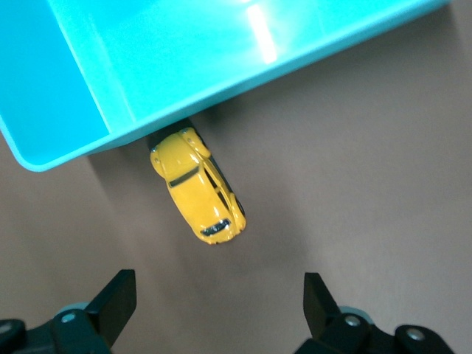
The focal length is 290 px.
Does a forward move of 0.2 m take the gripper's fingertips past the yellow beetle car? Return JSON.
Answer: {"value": true}
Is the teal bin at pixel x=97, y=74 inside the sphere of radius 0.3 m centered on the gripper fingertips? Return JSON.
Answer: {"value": true}
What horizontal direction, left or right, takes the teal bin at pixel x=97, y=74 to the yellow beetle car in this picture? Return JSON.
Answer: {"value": "right"}
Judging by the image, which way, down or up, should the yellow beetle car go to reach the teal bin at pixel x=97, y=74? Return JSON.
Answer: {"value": "up"}
